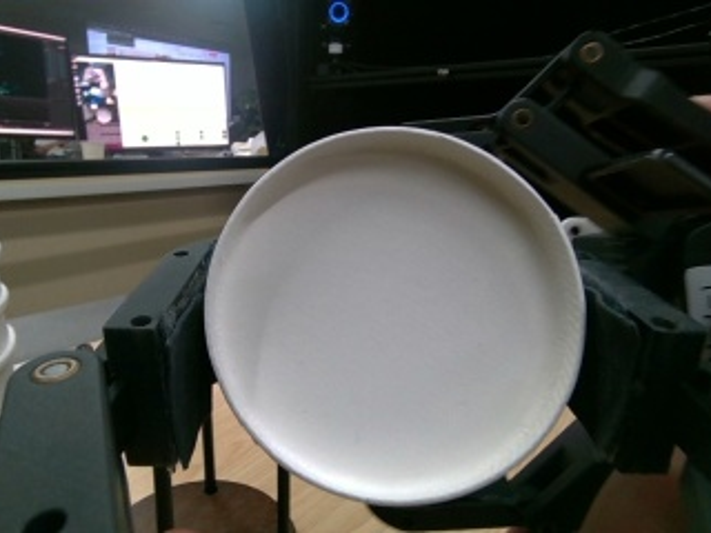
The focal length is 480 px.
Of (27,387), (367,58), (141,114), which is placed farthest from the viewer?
(141,114)

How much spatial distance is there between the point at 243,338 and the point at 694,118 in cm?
11.6

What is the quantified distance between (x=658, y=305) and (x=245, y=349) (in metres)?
0.07

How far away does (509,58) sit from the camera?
120.9 cm

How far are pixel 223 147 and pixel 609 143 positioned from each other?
7.110ft

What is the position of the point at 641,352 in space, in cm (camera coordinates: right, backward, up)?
(4.2, -7.3, -1.3)

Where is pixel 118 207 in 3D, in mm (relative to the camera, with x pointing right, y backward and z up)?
(-784, -1541, 195)

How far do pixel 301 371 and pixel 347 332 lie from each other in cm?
1.1

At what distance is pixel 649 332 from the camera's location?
7.2cm

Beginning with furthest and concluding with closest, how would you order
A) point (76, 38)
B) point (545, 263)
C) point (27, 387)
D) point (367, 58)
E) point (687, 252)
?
point (76, 38) > point (367, 58) > point (687, 252) > point (545, 263) > point (27, 387)

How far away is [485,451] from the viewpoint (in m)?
0.08

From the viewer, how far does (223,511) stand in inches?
10.44

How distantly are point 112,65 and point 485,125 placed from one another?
203.2 cm

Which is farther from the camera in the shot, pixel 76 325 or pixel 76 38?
pixel 76 325

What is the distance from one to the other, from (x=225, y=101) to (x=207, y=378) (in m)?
2.23

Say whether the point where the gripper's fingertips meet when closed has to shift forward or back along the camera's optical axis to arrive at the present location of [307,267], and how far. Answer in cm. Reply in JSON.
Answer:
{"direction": "back", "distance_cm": 2.6}

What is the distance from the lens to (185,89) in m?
1.98

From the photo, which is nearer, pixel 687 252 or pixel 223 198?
pixel 687 252

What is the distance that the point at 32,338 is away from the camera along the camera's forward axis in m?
1.95

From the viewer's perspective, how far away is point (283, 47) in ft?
4.88

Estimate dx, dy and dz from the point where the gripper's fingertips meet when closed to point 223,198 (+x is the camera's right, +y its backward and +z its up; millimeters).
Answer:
(-524, -1745, 272)

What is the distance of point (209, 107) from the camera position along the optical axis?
2064 millimetres

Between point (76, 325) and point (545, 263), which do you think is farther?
point (76, 325)

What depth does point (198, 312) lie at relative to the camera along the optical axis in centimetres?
8.6

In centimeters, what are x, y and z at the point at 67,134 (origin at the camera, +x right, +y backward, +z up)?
(-104.8, -167.6, 48.2)

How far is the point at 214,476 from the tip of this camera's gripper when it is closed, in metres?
0.22

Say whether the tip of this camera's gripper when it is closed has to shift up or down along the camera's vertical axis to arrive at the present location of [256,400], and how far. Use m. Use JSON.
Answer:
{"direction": "down", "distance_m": 0.017}
